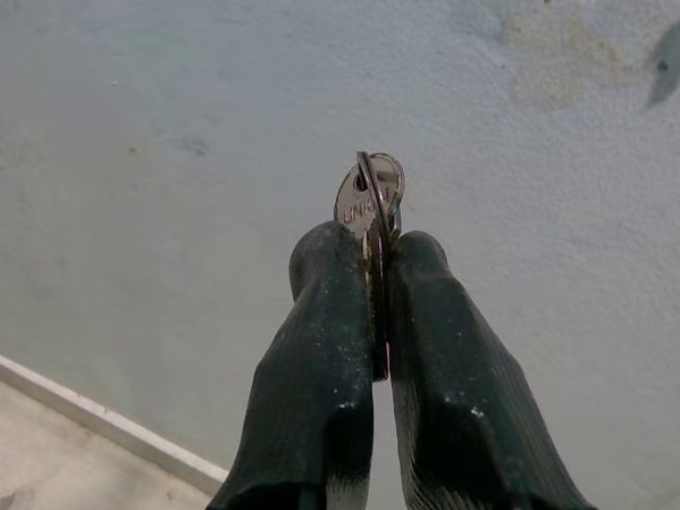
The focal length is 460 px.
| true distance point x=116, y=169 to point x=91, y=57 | 10.1 cm |
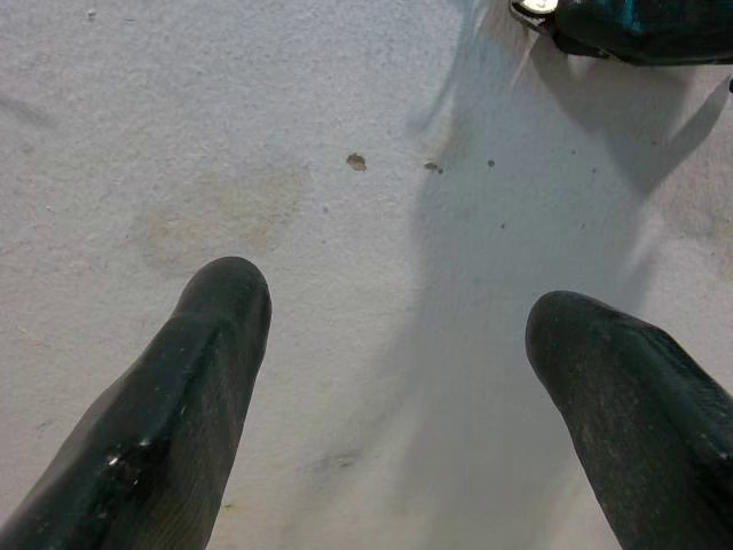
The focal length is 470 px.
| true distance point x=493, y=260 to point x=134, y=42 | 18.0 cm |
